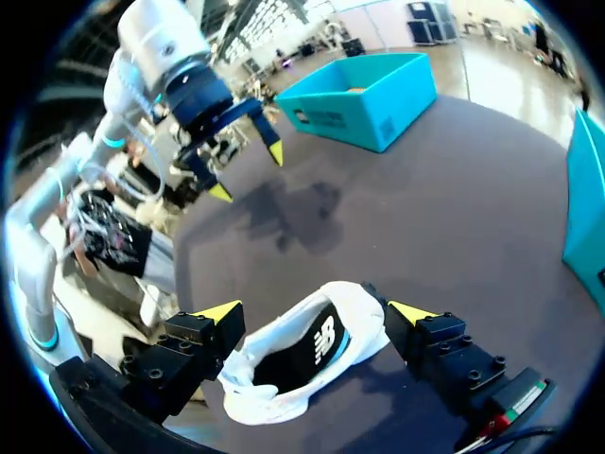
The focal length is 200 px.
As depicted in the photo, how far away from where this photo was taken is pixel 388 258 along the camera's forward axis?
0.881 feet

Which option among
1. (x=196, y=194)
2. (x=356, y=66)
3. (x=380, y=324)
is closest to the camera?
(x=380, y=324)

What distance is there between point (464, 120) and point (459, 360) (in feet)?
1.649

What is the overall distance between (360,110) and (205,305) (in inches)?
20.90

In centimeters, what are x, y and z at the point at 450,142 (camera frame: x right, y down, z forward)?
(27.3, -18.3, 30.6)

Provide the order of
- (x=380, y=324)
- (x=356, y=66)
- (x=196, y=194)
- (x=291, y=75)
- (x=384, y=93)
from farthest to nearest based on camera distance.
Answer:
(x=291, y=75) > (x=196, y=194) > (x=356, y=66) > (x=384, y=93) > (x=380, y=324)

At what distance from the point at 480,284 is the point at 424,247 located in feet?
0.324

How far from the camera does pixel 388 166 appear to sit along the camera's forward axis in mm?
350

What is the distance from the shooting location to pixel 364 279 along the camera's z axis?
27.0 centimetres

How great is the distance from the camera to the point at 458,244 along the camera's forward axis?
224mm

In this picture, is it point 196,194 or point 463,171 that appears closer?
point 463,171

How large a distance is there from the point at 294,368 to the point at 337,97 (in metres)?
0.443

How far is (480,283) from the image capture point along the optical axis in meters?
0.186

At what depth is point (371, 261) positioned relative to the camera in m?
0.278

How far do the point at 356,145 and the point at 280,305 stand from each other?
0.370m

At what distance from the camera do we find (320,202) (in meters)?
0.384

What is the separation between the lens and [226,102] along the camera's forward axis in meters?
0.163

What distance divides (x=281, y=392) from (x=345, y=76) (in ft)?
2.857

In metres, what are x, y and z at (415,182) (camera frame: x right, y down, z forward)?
(0.171, -0.087, 0.305)

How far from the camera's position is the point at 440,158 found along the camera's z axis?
301 millimetres

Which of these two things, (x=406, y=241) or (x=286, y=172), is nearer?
(x=406, y=241)

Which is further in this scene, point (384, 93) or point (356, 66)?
point (356, 66)

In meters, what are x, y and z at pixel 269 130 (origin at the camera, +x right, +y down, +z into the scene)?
(-0.063, -0.139, 0.242)
